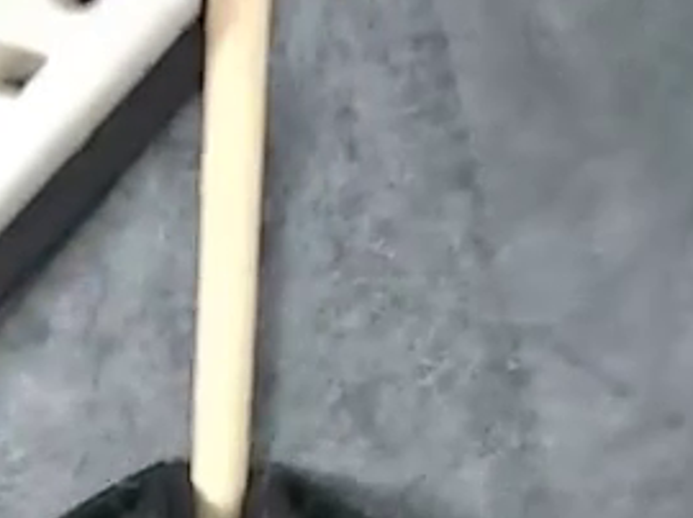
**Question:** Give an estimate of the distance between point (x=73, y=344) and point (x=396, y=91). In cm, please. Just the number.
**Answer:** 4.0

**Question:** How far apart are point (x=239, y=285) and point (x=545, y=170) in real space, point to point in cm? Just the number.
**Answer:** 3.1

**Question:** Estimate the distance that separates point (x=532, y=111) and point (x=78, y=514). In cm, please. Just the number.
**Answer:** 5.7

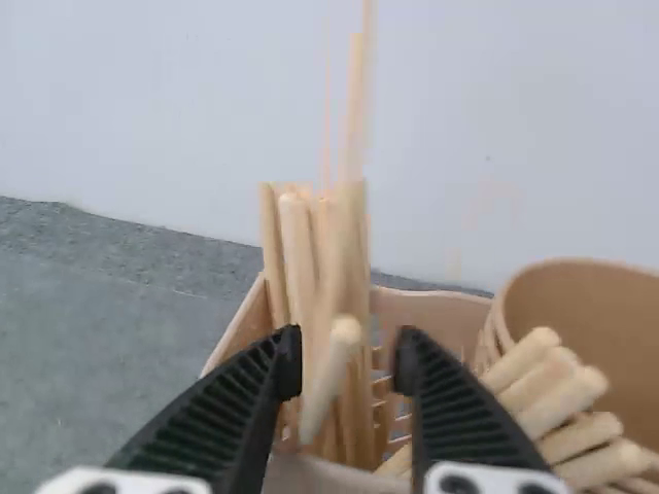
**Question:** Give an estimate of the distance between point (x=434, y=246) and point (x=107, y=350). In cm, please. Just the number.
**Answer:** 30.3

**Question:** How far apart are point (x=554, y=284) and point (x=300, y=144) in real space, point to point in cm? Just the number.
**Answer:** 31.5

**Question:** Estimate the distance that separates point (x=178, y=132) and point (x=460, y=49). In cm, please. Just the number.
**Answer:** 26.0

